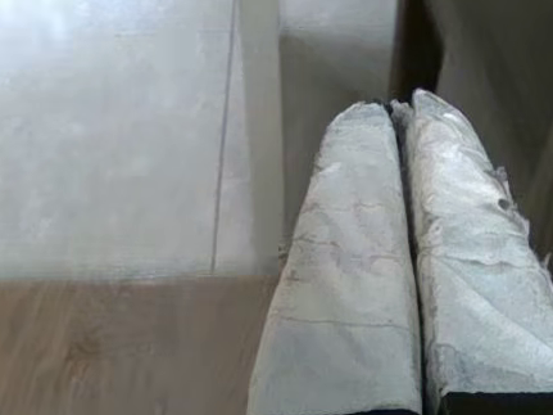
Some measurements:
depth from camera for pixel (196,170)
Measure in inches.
~50.9 inches
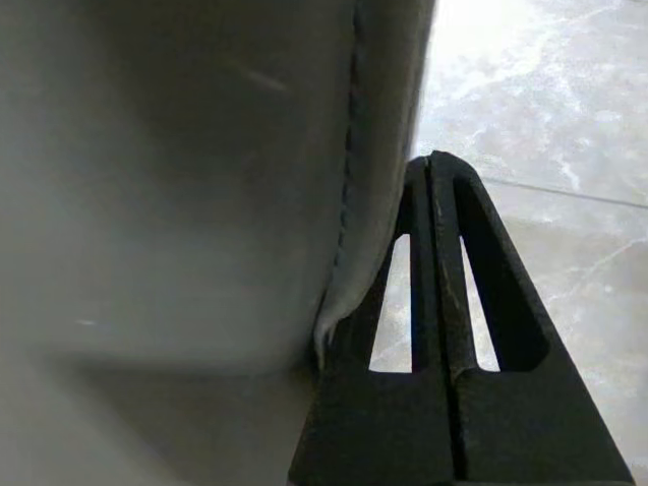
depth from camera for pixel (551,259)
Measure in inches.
~38.2 inches
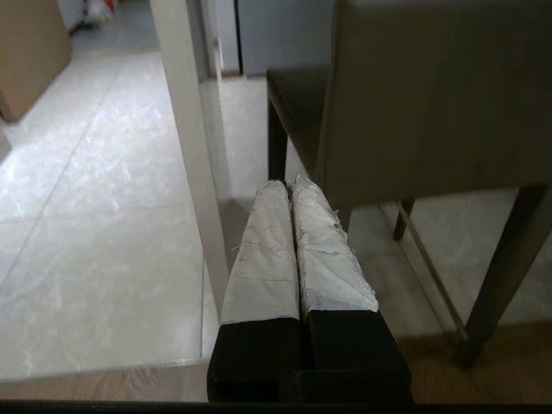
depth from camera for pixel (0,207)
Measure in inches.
~53.3 inches
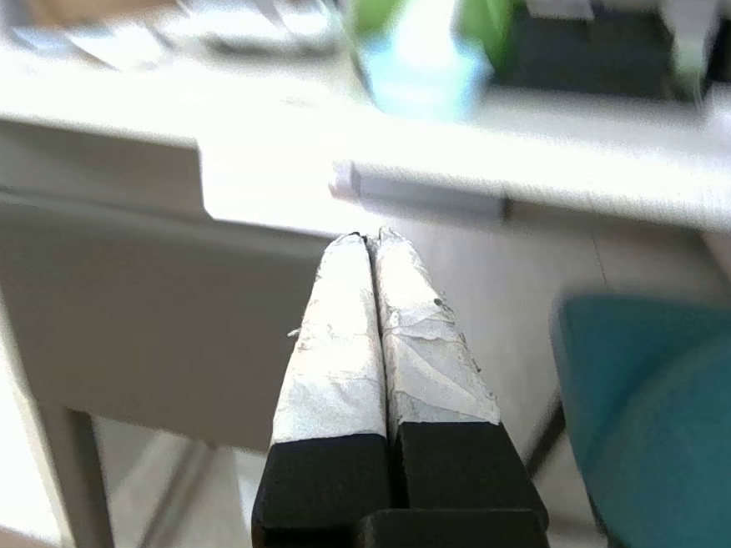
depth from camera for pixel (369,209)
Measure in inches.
~92.6 inches
